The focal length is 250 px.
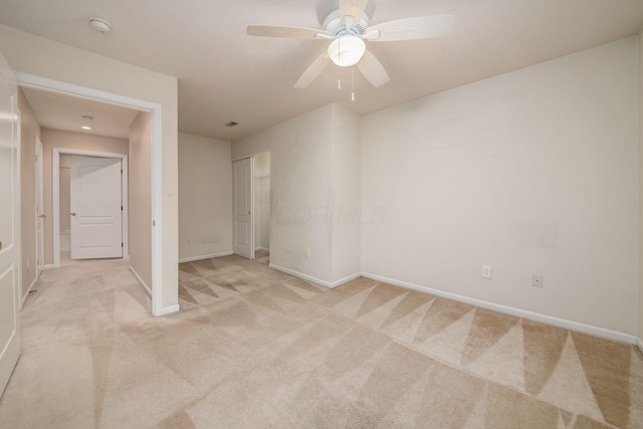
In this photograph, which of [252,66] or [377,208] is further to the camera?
[377,208]

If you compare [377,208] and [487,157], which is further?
[377,208]

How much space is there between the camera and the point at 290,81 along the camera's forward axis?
8.90 ft

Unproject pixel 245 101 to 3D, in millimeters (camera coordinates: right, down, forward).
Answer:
(-991, -1470, 3262)

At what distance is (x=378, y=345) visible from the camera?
205cm

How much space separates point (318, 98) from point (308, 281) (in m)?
2.50

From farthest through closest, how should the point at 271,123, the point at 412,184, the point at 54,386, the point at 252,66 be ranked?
1. the point at 271,123
2. the point at 412,184
3. the point at 252,66
4. the point at 54,386

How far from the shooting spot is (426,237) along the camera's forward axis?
3.19m

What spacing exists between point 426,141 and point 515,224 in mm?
1362

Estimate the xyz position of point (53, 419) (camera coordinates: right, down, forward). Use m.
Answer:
(-1.43, 1.09, 1.33)

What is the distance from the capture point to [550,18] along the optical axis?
1780 millimetres

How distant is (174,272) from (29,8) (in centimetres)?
225

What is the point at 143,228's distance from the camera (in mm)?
3346

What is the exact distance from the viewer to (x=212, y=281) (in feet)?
11.8

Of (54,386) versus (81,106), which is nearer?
(54,386)

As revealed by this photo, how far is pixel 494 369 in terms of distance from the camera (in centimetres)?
176

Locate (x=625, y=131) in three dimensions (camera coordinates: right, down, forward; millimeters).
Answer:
(2496, -685, 2051)

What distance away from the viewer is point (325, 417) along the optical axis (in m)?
1.37

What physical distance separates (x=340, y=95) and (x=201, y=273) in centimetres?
337

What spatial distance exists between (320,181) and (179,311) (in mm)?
2302

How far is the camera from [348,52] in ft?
5.15

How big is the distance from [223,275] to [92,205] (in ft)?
11.2

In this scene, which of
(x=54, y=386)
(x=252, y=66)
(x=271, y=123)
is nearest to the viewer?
(x=54, y=386)
